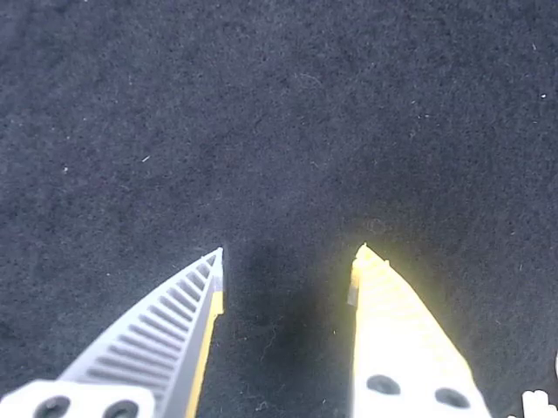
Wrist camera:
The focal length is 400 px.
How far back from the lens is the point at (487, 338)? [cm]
17.5 cm
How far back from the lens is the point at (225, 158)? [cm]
15.0 cm
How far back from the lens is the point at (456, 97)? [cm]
16.0 cm
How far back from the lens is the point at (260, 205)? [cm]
15.4 cm
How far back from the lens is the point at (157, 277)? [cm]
15.1 cm
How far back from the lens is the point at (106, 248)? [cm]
14.7 cm
